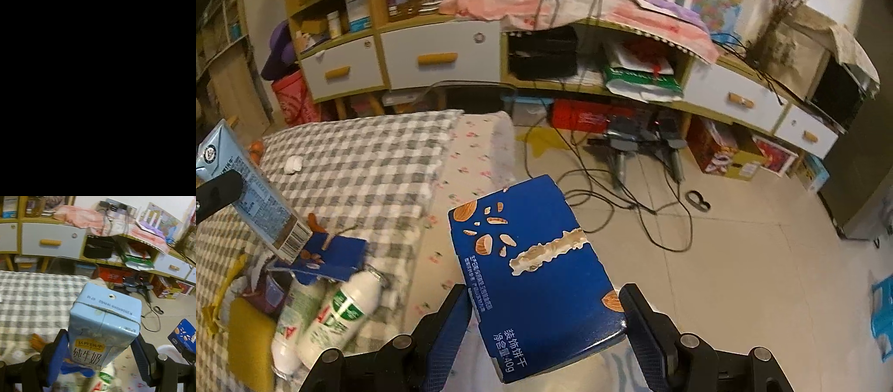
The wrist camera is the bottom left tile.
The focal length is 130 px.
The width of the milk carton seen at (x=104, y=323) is 47 millimeters.
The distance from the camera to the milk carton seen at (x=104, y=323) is 82 millimeters.
